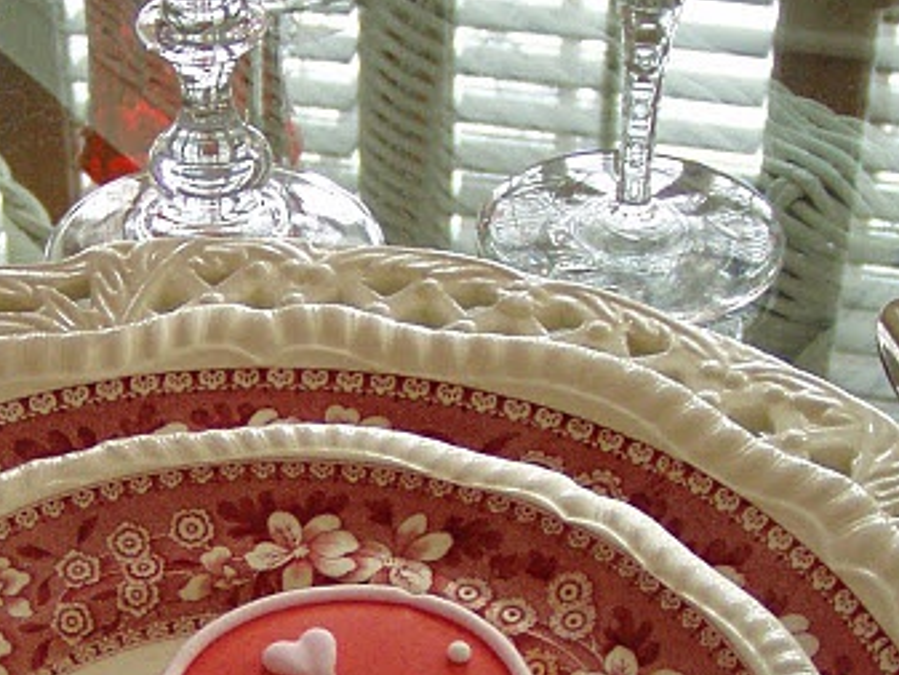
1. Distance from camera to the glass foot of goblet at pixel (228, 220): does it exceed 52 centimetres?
Yes.
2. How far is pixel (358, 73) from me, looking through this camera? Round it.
81 centimetres.
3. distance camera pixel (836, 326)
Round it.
72 centimetres.
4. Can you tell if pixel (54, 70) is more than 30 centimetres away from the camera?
Yes.
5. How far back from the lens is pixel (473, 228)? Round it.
76 centimetres.
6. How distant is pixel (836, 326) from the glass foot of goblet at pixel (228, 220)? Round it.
14 centimetres.
